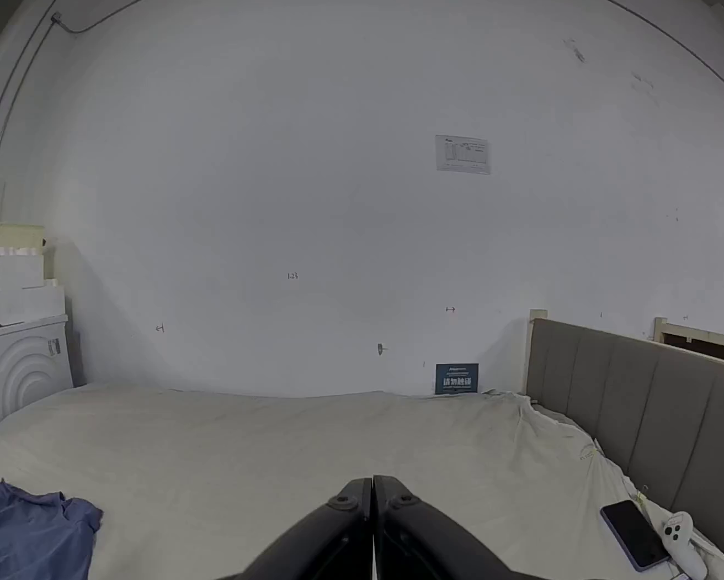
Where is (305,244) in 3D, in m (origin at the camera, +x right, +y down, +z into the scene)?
(-0.218, -0.177, 1.201)

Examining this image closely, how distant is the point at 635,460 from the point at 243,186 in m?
1.535

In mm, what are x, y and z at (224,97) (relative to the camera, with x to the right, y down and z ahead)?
(-630, -912, 1216)

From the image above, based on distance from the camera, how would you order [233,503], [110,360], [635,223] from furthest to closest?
[110,360] > [635,223] > [233,503]

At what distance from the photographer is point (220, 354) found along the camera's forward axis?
1.209 metres

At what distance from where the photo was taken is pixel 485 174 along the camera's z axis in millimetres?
1176

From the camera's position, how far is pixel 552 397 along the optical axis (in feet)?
2.760

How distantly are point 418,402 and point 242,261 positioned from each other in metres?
0.868

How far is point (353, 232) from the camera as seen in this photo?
1.194 meters

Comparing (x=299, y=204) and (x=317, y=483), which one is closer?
(x=317, y=483)

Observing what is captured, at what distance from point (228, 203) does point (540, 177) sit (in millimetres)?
1307

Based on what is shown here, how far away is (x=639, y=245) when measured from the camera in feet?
3.738

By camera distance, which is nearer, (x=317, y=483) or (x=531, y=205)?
(x=317, y=483)

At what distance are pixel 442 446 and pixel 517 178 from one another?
3.564ft

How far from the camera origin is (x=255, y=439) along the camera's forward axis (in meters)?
0.743

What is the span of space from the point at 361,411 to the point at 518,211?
0.992 meters

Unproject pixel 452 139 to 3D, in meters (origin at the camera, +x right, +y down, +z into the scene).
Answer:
(0.359, -0.632, 1.181)

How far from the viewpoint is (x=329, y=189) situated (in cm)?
119.8

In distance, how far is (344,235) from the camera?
1.196 m

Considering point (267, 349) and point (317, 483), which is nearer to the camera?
point (317, 483)

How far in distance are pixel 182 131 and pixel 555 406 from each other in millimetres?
1873

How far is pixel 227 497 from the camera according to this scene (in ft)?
1.583

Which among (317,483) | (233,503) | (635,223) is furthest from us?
(635,223)
